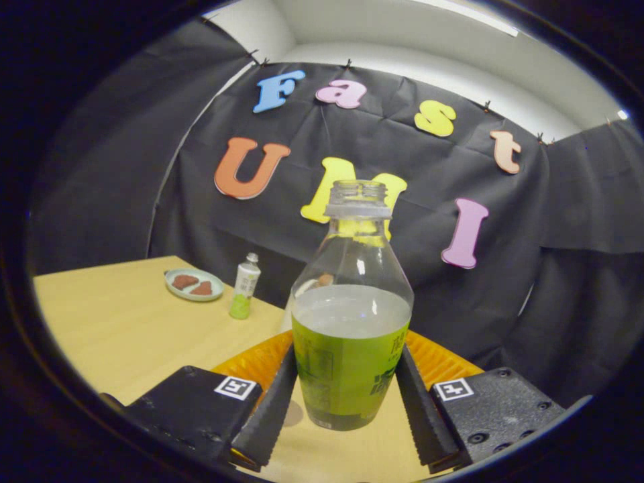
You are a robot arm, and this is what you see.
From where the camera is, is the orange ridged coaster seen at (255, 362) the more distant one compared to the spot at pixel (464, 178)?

no

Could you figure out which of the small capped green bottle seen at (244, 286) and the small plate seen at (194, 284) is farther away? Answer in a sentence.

I'd go with the small plate.

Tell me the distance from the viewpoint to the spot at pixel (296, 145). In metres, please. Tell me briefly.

0.808 meters.

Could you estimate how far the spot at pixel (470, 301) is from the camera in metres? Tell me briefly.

Close to 0.684 meters.

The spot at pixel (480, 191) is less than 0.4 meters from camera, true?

no

